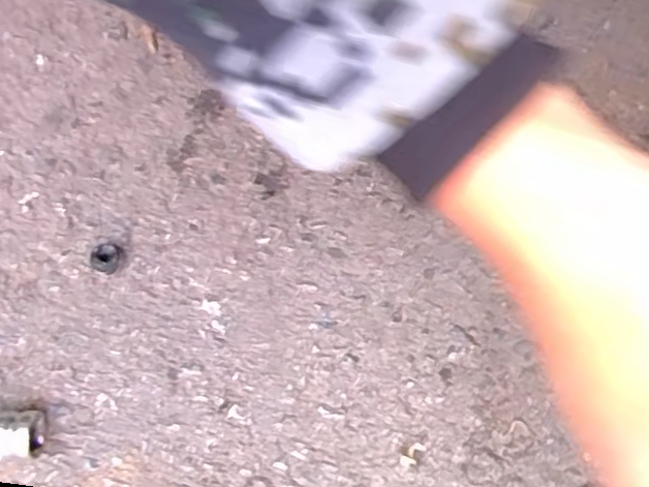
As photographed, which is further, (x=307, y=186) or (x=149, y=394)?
(x=307, y=186)

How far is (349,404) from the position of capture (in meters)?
0.30

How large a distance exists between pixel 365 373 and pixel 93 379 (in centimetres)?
13.0

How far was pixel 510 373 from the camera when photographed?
1.036ft

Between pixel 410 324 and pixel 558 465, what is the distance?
94mm

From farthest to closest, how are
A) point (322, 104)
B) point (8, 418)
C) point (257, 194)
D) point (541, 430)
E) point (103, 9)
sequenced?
point (103, 9), point (257, 194), point (541, 430), point (8, 418), point (322, 104)

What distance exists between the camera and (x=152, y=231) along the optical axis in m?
0.33

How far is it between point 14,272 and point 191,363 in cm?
10.2

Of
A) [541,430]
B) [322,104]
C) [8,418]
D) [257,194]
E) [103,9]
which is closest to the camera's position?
[322,104]

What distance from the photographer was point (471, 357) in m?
0.32

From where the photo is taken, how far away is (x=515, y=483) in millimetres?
295

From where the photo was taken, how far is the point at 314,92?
152 millimetres

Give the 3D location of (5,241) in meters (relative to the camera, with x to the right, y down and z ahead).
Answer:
(-0.163, -0.001, 0.321)

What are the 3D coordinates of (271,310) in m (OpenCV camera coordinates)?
(-0.027, 0.034, 0.319)

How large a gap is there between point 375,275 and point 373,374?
51mm

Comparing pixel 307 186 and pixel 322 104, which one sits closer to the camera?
pixel 322 104

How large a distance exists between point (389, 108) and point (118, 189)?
0.745ft

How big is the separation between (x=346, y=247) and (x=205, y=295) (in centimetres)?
7.7

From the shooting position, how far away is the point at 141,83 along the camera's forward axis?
1.204 ft

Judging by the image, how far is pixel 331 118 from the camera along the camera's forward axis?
155mm

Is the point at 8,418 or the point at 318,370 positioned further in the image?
the point at 318,370

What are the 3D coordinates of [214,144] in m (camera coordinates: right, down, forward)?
(-0.061, -0.055, 0.354)

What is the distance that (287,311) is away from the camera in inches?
12.56
